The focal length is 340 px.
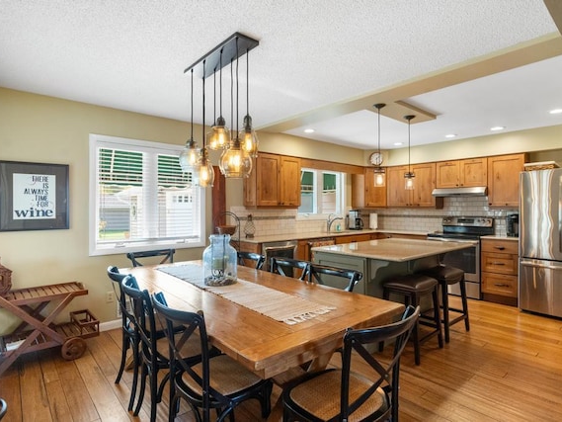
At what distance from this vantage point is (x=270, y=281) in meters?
2.52

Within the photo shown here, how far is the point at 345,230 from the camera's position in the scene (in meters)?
6.40

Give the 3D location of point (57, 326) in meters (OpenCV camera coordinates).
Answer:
(-2.15, 1.11, 3.28)

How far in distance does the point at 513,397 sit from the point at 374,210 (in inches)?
190

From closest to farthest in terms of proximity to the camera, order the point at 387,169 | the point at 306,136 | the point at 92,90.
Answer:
the point at 92,90 → the point at 306,136 → the point at 387,169

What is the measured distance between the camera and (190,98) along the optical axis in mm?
3359

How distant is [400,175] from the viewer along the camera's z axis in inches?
248

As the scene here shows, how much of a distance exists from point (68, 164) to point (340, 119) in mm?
3117

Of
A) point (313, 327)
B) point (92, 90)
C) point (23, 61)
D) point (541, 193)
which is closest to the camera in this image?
point (313, 327)

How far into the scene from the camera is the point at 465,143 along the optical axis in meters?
5.44

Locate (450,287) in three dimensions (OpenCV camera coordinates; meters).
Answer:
(2.55, 1.14, 5.00)

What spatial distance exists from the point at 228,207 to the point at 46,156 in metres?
2.11

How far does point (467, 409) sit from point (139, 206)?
3.62 metres

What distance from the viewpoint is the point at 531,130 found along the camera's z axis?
187 inches

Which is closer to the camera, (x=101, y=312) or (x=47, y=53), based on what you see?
(x=47, y=53)

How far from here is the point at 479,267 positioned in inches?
189

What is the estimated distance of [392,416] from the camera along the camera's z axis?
1516mm

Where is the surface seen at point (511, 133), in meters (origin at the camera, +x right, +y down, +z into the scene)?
(3.43, -1.15, 4.95)

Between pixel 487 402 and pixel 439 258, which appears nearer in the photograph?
pixel 487 402

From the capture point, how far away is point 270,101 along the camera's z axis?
3465 mm

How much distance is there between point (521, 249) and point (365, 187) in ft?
9.57

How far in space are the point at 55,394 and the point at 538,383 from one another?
352cm

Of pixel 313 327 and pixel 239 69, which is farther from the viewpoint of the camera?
pixel 239 69
